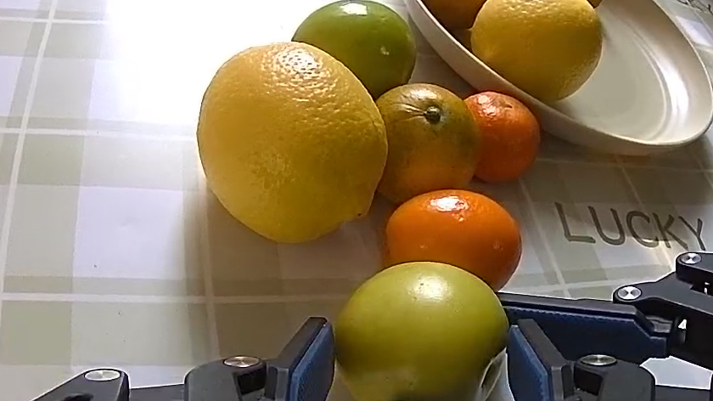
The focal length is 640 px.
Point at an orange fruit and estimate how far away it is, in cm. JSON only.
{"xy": [456, 228], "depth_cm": 18.7}
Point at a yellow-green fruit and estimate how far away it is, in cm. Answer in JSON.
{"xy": [291, 136], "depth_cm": 16.7}
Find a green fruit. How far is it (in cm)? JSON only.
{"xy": [367, 36], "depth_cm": 21.9}
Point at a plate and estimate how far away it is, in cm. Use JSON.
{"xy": [649, 90], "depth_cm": 34.5}
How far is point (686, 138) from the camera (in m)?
0.285
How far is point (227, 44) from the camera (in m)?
0.249
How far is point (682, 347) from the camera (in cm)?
16.0
